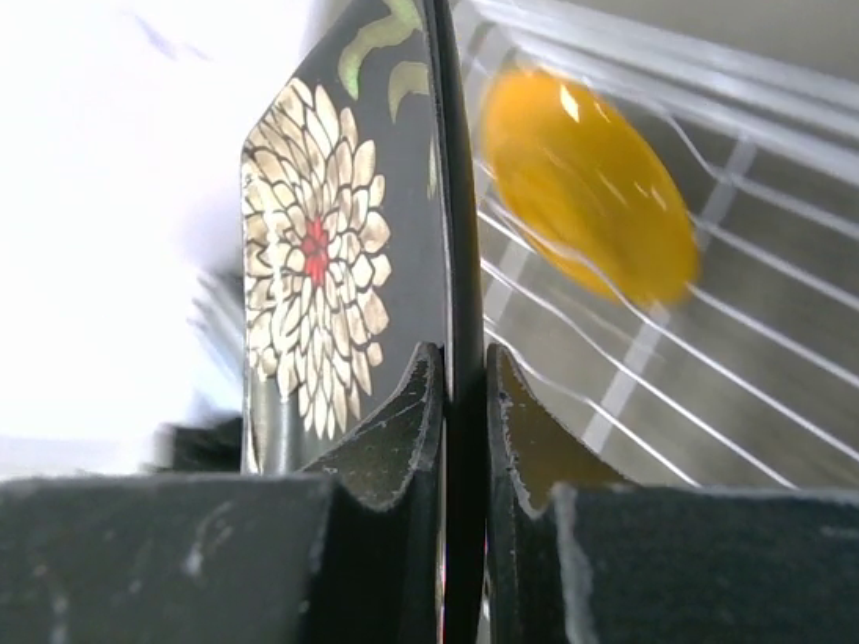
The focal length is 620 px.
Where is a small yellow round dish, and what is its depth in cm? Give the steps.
Position in the image: (589, 192)
Edge pixels: (504, 74), (667, 303)
Size in pixels = sqrt((667 - 504)^2 + (303 - 74)^2) = 281 px
Physical size: about 14.4 cm
Depth = focal length * physical size / size in pixels = 620 * 14.4 / 281 = 31.8 cm
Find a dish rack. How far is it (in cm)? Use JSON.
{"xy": [823, 360], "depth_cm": 30.3}
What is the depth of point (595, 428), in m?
0.389
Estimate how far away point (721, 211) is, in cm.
34.3
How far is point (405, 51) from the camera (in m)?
0.151
